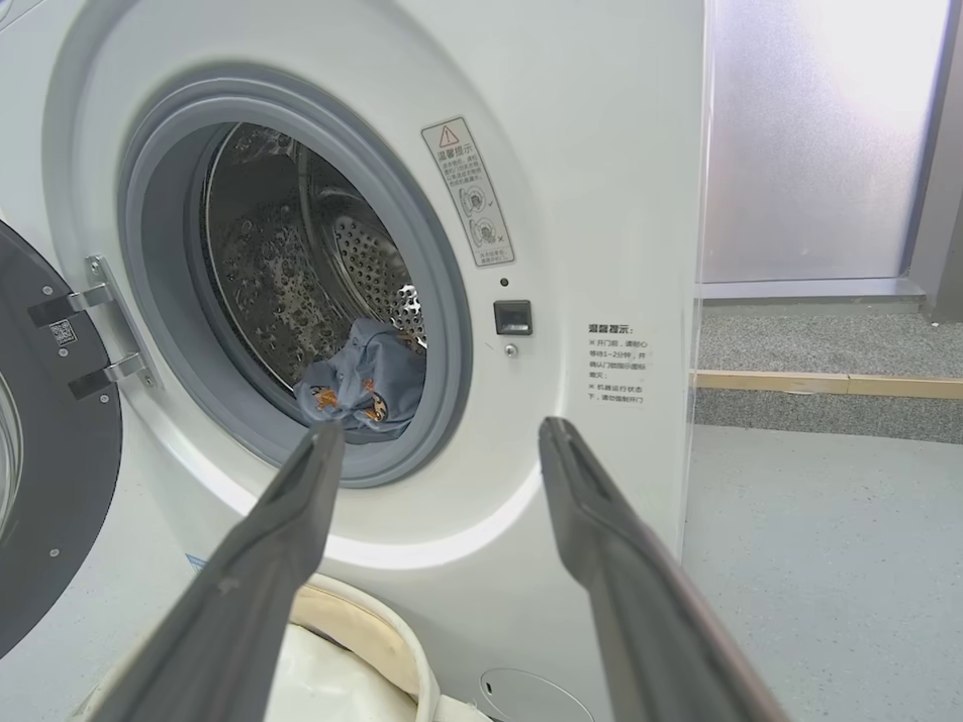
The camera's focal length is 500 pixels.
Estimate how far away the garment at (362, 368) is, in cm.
52.3
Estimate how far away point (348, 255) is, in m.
0.775
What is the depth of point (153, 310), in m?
0.466
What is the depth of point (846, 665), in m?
0.521
